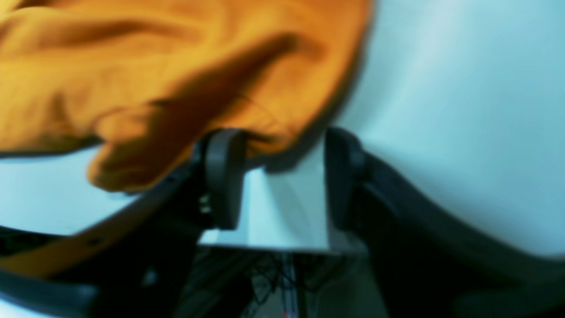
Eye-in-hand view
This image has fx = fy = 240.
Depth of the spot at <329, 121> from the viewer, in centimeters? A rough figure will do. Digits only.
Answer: 11
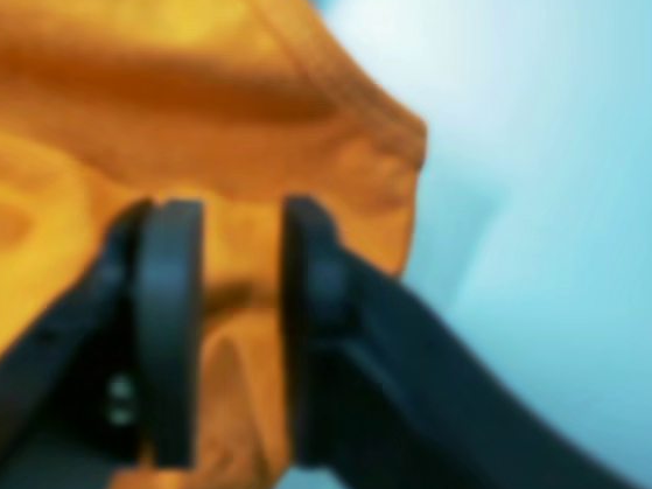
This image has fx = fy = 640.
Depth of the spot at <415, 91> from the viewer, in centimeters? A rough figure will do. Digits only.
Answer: 18
